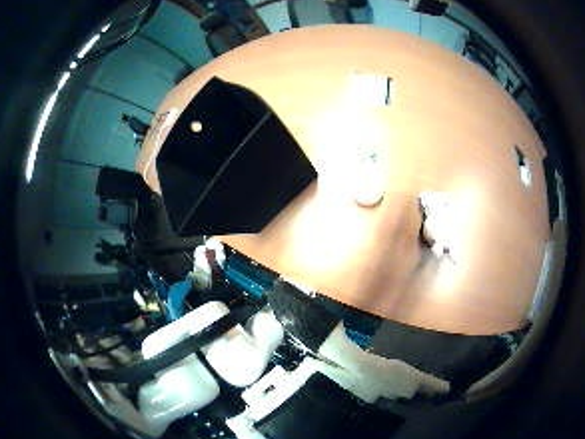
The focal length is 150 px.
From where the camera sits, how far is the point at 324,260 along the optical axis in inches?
16.27

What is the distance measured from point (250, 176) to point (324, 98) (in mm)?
440

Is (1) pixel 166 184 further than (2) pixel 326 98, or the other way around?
(2) pixel 326 98

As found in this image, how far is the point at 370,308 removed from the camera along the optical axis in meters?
0.356

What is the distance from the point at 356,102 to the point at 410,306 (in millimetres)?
642

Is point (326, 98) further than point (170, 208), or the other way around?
point (326, 98)

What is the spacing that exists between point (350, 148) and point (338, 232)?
247 mm

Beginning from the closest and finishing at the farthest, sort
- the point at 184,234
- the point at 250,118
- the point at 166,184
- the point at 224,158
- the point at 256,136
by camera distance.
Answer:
the point at 256,136
the point at 184,234
the point at 166,184
the point at 250,118
the point at 224,158

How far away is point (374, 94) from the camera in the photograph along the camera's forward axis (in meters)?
0.365

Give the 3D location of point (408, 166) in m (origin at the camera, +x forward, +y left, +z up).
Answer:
(0.335, -0.318, 0.145)

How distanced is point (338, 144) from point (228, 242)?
0.515 metres

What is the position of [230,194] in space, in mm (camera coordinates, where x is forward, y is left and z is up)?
(243, 106, 43)

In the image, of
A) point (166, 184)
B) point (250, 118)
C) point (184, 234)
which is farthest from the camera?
point (250, 118)

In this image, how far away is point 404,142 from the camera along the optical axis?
1.106ft

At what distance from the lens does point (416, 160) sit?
0.325 meters

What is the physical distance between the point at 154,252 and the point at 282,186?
1270 mm

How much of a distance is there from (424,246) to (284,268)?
409mm

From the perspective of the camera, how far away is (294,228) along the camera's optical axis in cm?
45.1

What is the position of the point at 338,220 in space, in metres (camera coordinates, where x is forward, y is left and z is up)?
(0.404, -0.127, -0.003)

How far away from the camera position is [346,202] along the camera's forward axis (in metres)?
0.398

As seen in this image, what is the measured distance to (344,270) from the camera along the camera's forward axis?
39.1cm

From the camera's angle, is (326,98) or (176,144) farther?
(326,98)

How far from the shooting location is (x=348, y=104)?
39.9 centimetres
